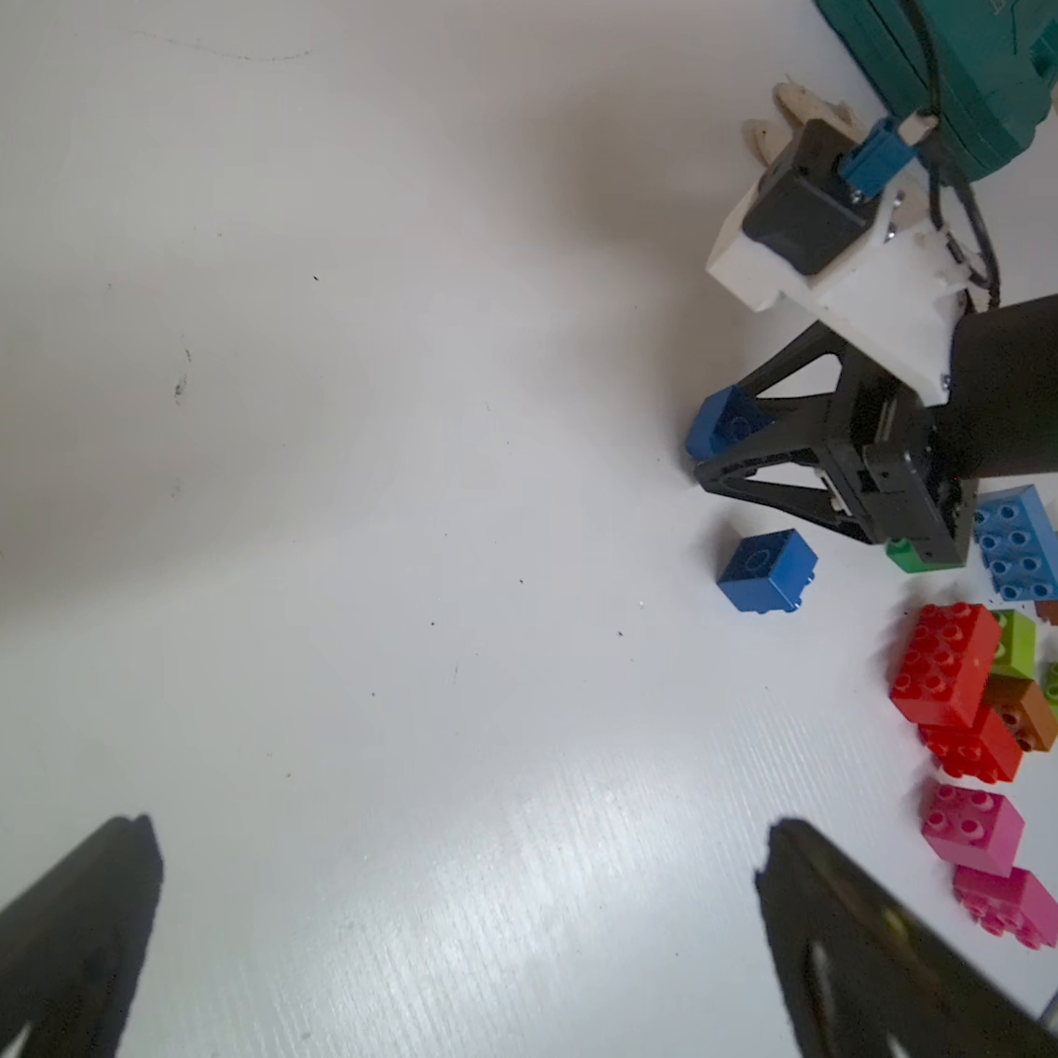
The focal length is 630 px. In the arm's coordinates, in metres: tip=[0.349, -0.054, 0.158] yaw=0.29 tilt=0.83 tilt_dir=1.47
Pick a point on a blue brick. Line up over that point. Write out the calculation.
Blue brick: at (1012, 531)
Going straight down, the gripper lands at: (304, 755)
Offset right in the image ≈ 0.415 m
Offset up in the image ≈ 0.106 m
Image right, in the arm's axes = (cos(yaw), sin(yaw)) = (cos(0.29), sin(0.29)) = (0.958, 0.286)
Image up, in the arm's axes = (-sin(yaw), cos(yaw)) = (-0.286, 0.958)
Move = offset right · image right + offset up · image up = 0.415 · (0.958, 0.286) + 0.106 · (-0.286, 0.958) = (0.367, 0.220) m
Goal = tip + move = (0.349, -0.054) + (0.367, 0.220) = (0.716, 0.166) m
Distance to move = √(0.367² + 0.220²) = 0.428 m
Lined up to begin with (within 0.02 m)? 0.428 ≥ 0.02, so no
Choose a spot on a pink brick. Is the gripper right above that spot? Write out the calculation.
Pink brick: at (968, 827)
Going straight down, the gripper lands at: (304, 755)
Offset right in the image ≈ 0.332 m
Offset up in the image ≈ -0.044 m
Image right, in the arm's axes = (cos(yaw), sin(yaw)) = (cos(0.29), sin(0.29)) = (0.958, 0.286)
Image up, in the arm's axes = (-sin(yaw), cos(yaw)) = (-0.286, 0.958)
Move = offset right · image right + offset up · image up = 0.332 · (0.958, 0.286) + (-0.044) · (-0.286, 0.958) = (0.331, 0.053) m
Goal = tip + move = (0.349, -0.054) + (0.331, 0.053) = (0.680, -0.001) m
Distance to move = √(0.331² + 0.053²) = 0.335 m
Lined up (within 0.02 m)? 0.335 ≥ 0.02, so no
